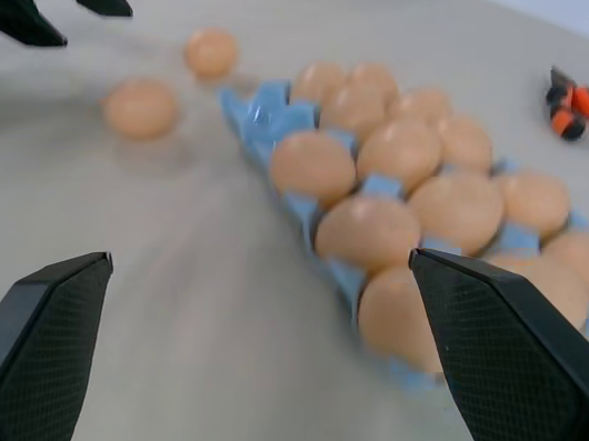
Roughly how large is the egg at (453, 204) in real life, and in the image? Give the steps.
Actual size ≈ 3.9 cm
Edge pixels: (419, 189), (498, 226)
Size in pixels = sqrt((498 - 419)^2 + (226 - 189)^2) = 87 px
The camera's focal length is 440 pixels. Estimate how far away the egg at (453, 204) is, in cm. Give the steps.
Distance from the camera = focal length * actual size / size in pixels = 440 * 3.9 / 87 = 19.7 cm
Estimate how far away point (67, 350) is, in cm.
7.6
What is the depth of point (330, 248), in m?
0.197
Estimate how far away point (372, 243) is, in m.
0.188
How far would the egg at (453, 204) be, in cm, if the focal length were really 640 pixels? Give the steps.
Distance from the camera = focal length * actual size / size in pixels = 640 * 3.9 / 87 = 28.7 cm
